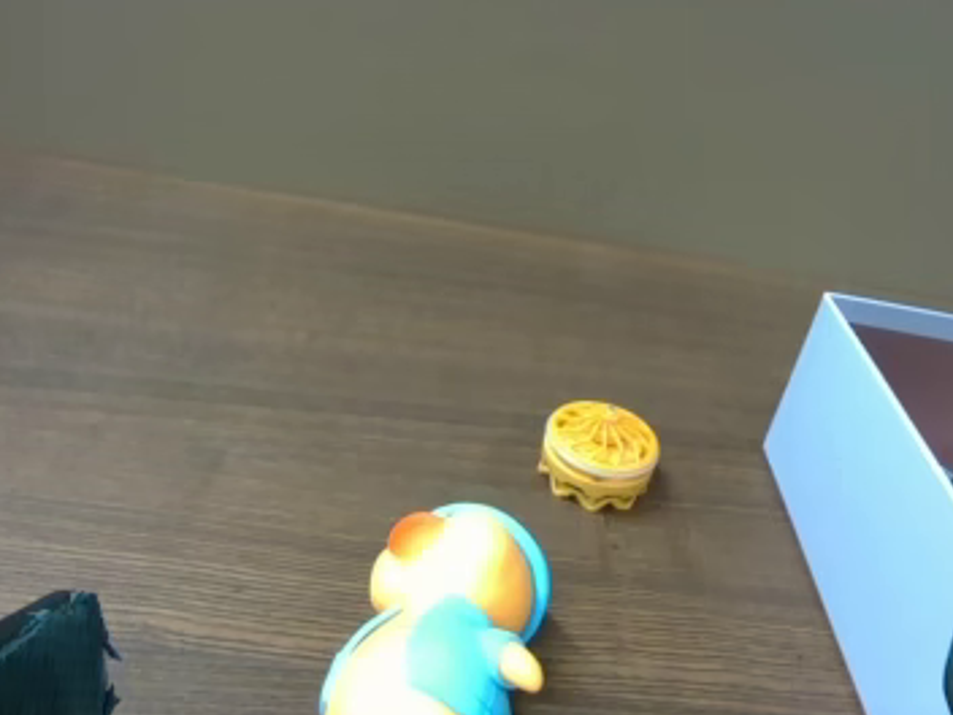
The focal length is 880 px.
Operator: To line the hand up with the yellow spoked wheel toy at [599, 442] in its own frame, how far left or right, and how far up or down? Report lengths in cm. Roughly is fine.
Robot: right: 3 cm / down: 14 cm
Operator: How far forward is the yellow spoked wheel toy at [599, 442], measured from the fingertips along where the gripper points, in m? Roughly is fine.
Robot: ~0.25 m
